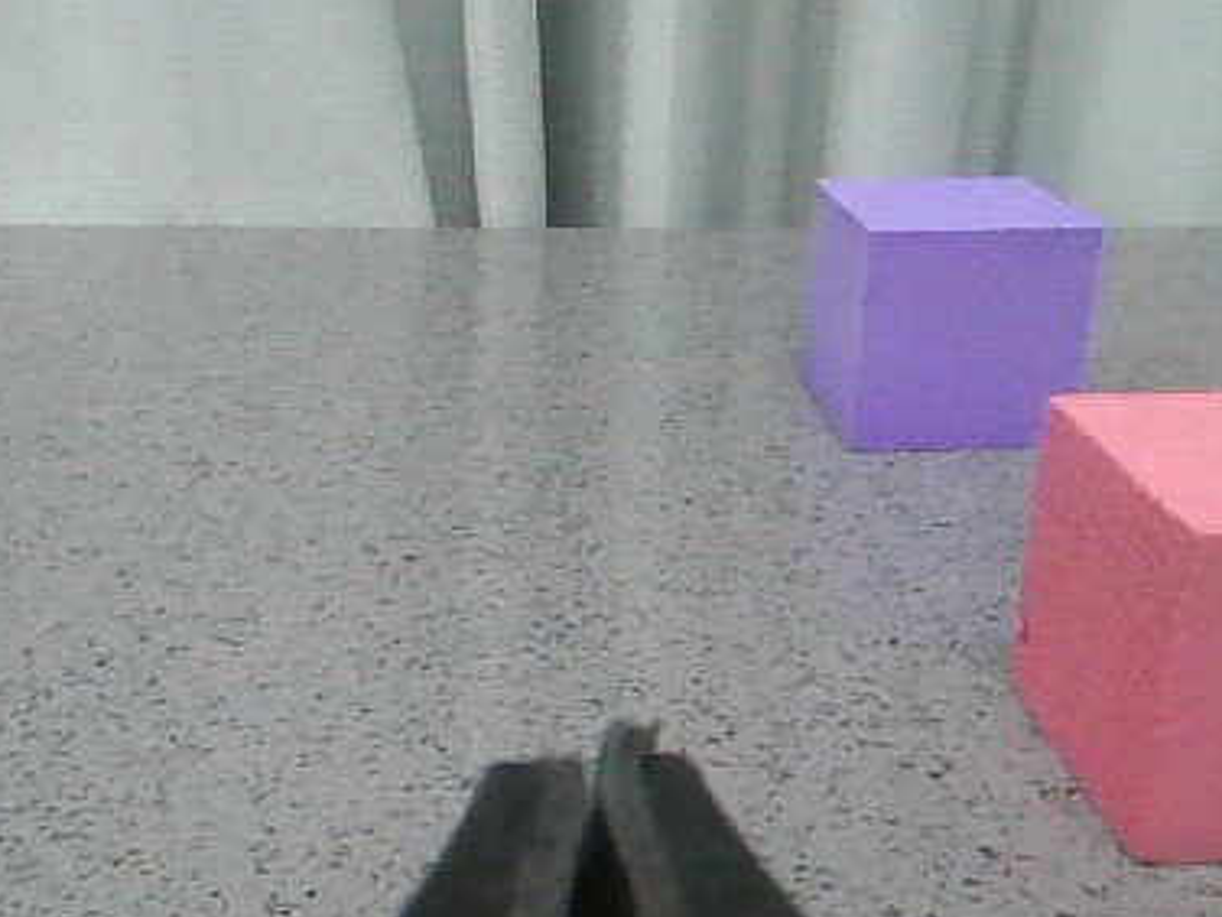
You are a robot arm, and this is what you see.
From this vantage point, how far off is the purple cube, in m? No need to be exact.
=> 0.40 meters
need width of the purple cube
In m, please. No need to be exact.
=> 0.08 meters
